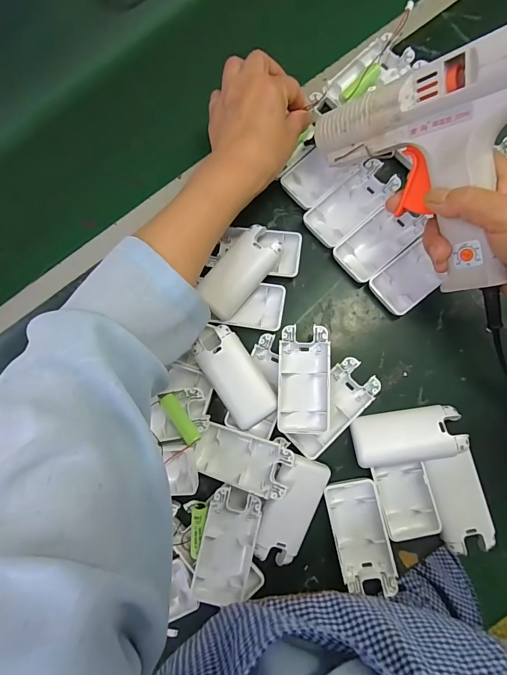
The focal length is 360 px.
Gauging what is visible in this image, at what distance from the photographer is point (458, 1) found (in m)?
0.39

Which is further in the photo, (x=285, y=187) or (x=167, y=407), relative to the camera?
(x=285, y=187)

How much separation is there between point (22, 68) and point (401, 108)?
0.47 meters

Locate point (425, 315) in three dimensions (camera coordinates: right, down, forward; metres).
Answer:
(0.167, -0.021, 0.351)

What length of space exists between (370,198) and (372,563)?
0.34 metres

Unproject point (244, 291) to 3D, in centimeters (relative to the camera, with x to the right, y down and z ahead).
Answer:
(-0.9, -4.4, 35.0)

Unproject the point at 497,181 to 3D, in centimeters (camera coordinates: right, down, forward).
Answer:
(17.1, -11.0, 25.5)

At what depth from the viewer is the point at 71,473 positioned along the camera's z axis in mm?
179

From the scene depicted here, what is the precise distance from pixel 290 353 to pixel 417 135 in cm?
20.0

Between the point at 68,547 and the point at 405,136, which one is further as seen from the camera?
the point at 405,136

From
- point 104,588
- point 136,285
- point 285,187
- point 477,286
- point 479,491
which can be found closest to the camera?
point 104,588

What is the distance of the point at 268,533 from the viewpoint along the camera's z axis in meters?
0.31

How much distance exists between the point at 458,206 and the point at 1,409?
31.3 centimetres

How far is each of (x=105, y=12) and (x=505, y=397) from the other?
63.8 cm

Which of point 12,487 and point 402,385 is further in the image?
point 402,385

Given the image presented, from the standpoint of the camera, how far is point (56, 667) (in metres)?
0.13

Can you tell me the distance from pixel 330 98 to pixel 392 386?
29.6 centimetres

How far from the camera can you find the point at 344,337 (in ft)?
1.15

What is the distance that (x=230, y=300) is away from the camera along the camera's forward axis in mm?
346

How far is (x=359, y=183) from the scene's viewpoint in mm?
367

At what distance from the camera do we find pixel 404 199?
0.997 feet

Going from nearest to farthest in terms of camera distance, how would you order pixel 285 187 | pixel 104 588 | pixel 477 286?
pixel 104 588 < pixel 477 286 < pixel 285 187

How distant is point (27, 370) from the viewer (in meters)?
0.20
